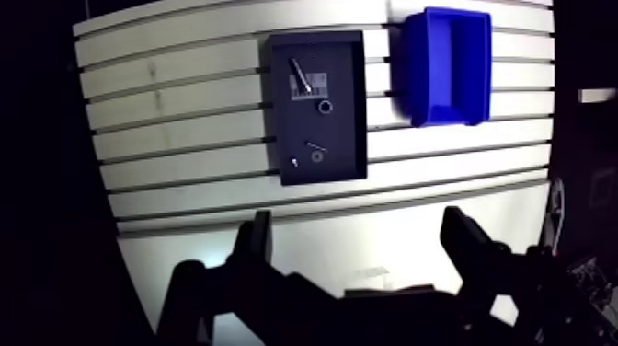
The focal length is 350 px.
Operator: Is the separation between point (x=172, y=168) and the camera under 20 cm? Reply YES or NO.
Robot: NO
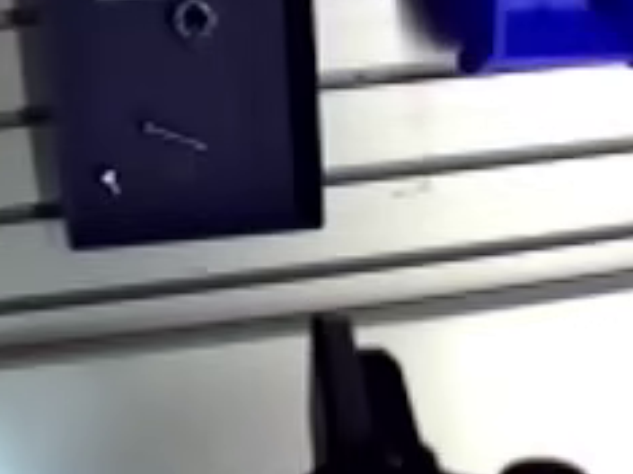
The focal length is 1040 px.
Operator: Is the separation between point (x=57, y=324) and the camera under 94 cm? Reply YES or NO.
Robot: YES
